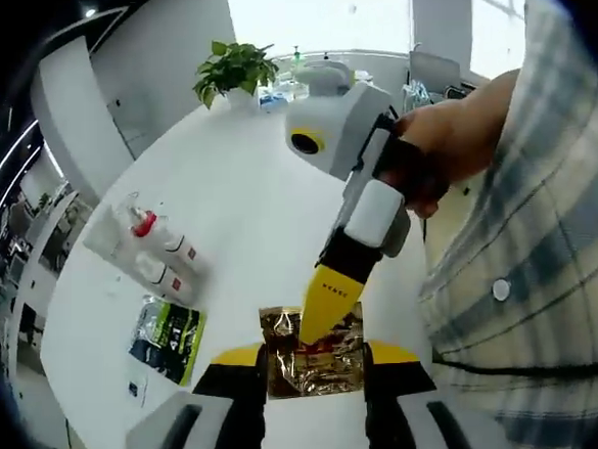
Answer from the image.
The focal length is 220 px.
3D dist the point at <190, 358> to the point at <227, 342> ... 2.5 in
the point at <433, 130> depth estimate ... 4.1 in
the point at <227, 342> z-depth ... 9.6 in
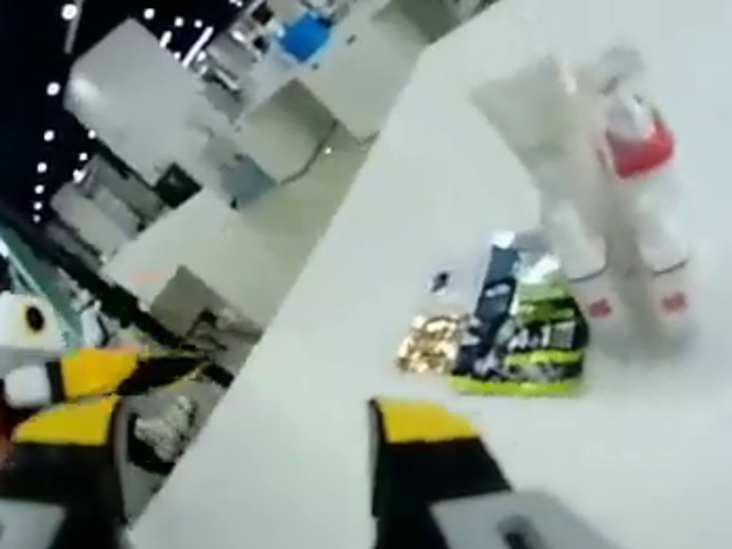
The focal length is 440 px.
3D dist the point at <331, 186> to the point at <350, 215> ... 92.4 in
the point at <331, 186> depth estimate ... 117.7 in
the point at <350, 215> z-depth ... 27.9 in
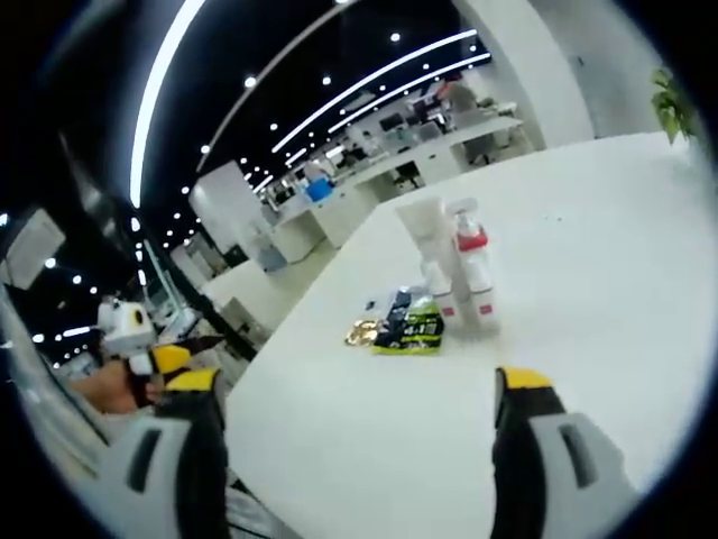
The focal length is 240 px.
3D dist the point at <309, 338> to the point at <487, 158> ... 123.1 in
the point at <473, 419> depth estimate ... 7.5 in
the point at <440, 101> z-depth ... 138.1 in
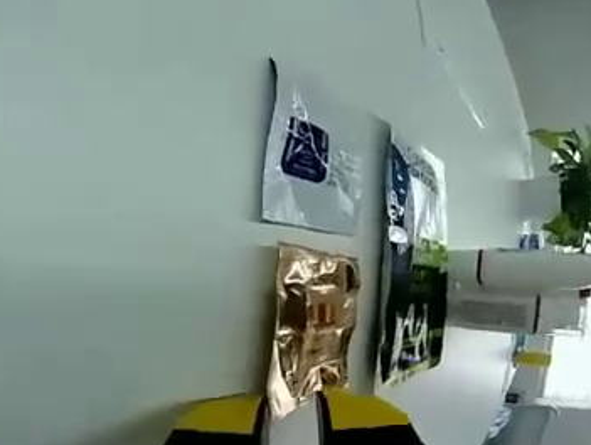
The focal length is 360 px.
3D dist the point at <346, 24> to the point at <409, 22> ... 4.4 in
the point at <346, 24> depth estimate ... 6.7 in
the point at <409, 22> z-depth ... 9.6 in
